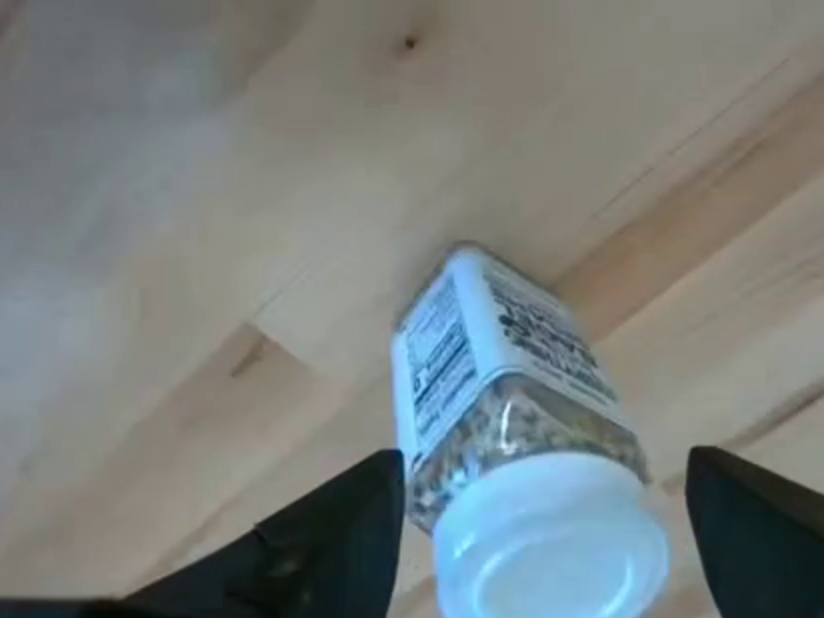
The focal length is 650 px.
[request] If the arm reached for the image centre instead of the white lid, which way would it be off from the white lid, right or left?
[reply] Left
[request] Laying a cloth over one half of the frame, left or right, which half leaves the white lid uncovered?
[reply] Left
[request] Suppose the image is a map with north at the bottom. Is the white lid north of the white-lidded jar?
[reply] Yes
